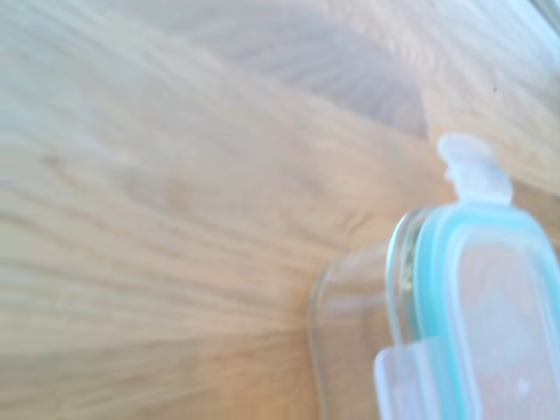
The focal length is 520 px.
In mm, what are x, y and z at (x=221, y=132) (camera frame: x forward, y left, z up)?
(188, 23, 29)

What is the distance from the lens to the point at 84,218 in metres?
0.140

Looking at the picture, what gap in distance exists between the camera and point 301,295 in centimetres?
19.8

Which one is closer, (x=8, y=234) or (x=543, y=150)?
(x=8, y=234)

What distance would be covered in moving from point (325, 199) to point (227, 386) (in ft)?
0.306

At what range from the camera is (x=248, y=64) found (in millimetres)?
209

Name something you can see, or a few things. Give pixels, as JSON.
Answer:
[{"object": "lid", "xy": [477, 306]}]

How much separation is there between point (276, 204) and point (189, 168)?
1.62 inches

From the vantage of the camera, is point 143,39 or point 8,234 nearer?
point 8,234

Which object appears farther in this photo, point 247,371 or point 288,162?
point 288,162

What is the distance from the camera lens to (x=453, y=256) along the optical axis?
0.161 metres

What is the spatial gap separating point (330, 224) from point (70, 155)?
114 mm

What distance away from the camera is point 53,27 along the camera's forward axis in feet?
0.486

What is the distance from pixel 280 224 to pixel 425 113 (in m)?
0.170

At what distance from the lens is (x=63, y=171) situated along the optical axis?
0.139 metres

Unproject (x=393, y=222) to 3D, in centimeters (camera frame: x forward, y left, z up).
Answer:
(26.4, -5.4, -0.5)

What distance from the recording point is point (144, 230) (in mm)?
153

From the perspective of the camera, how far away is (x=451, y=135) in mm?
352
